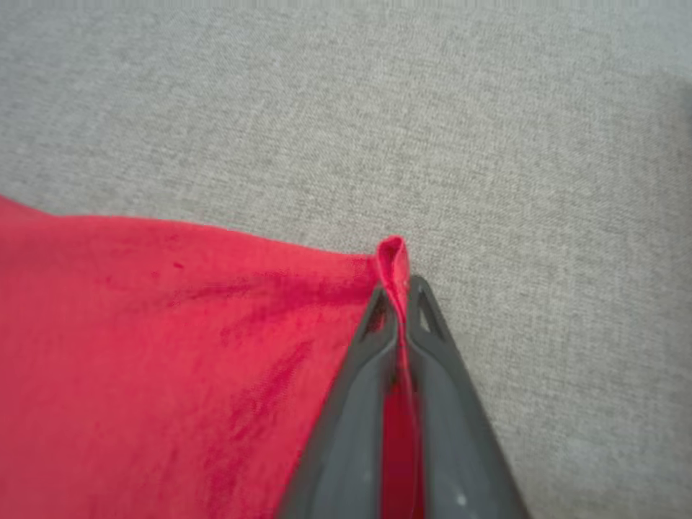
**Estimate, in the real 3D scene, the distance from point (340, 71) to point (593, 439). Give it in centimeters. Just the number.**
14.2

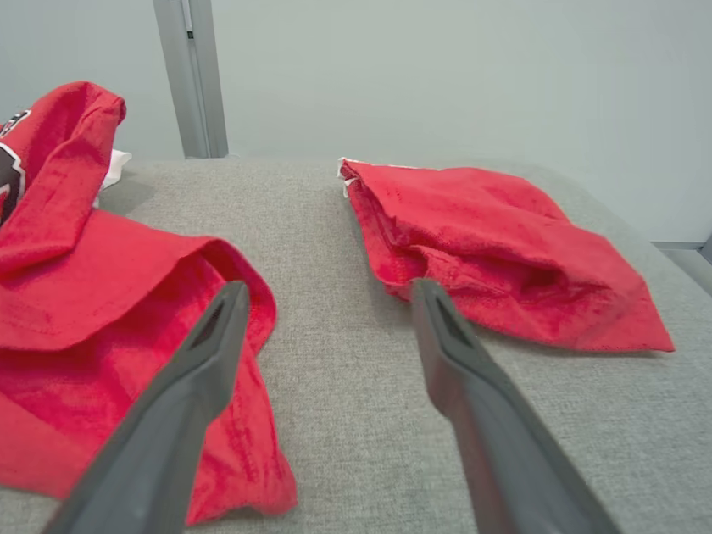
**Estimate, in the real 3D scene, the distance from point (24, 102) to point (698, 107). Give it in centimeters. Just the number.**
108.5

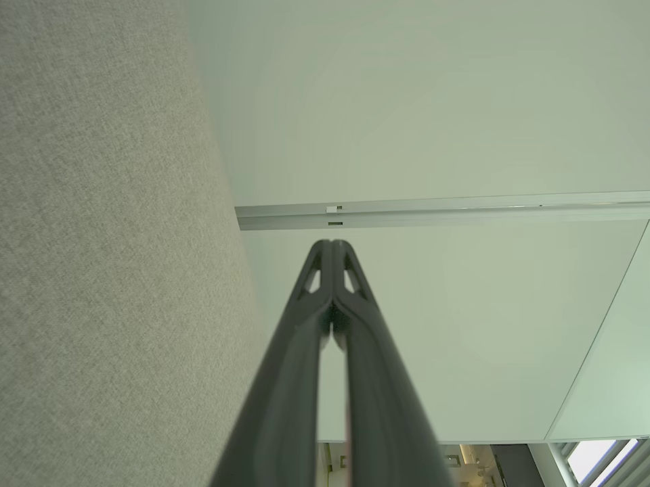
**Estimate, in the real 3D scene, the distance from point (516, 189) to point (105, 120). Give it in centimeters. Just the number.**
74.3

